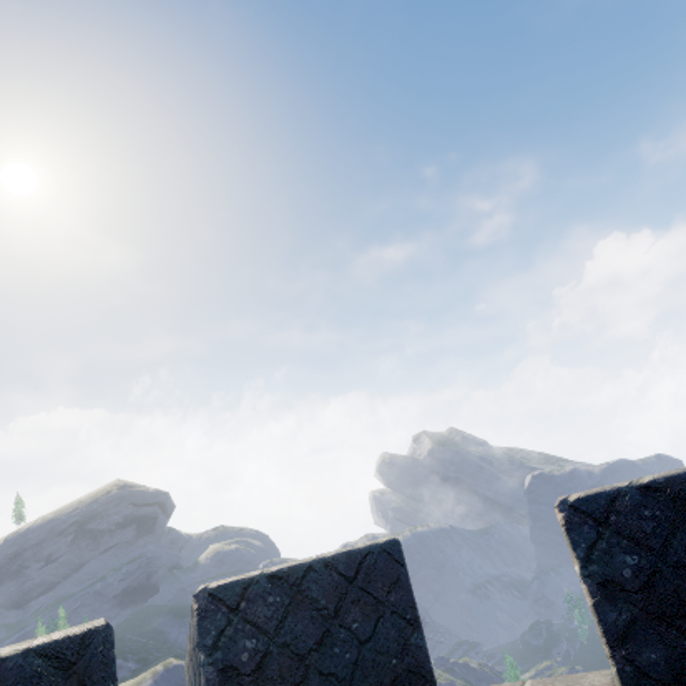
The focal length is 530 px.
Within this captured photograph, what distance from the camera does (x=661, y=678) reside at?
8.39 feet

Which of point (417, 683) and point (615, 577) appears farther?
point (417, 683)

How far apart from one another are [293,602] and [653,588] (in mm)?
1938

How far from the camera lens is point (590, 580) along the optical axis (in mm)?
2757

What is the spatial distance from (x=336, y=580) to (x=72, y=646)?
1.80 meters

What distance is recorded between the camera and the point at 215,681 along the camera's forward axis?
2910 mm

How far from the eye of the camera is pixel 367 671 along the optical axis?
320 cm

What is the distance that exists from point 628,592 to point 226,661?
2149 millimetres

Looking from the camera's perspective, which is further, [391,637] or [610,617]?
[391,637]

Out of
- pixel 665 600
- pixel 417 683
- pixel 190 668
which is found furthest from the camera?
pixel 190 668

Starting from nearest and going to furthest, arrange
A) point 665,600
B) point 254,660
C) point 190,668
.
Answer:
point 665,600 → point 254,660 → point 190,668

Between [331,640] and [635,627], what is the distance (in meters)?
1.65

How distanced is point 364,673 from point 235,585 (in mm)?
935

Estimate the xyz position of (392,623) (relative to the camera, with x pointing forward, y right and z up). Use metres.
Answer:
(3.36, 0.31, -1.76)

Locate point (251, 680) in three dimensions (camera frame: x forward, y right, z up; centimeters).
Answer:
(297, -51, -187)

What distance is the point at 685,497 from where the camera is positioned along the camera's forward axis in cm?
267

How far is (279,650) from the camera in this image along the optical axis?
3080mm

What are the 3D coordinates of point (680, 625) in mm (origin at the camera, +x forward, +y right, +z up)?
(2574, 1605, -1352)

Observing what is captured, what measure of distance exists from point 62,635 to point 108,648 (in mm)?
195

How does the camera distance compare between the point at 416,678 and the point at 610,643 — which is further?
the point at 416,678

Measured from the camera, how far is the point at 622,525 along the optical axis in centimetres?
275

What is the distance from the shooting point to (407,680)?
3260mm

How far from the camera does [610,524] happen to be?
2.78 meters
